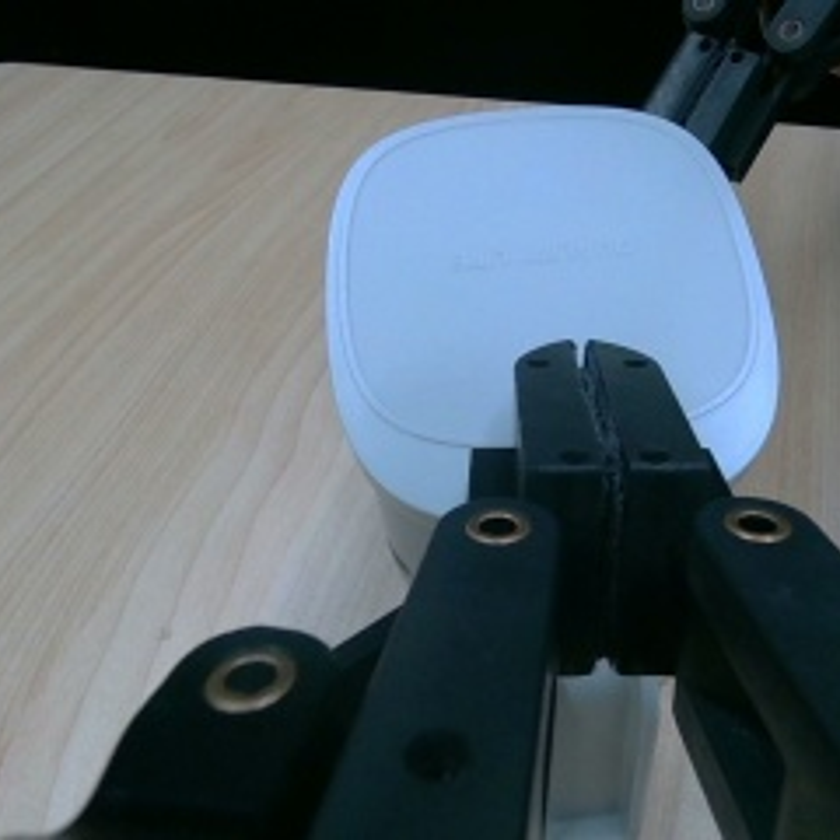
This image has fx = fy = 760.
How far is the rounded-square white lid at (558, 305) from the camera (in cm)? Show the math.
Physical size ≈ 7.8 cm
Edge pixels: (329, 370), (754, 250)
Size in pixels = sqrt((754 - 329)^2 + (370 - 250)^2) = 442 px
Depth = focal length * physical size / size in pixels = 760 * 7.8 / 442 = 13.4 cm
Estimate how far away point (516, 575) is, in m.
0.07
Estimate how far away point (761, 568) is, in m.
0.07
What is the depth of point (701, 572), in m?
0.07
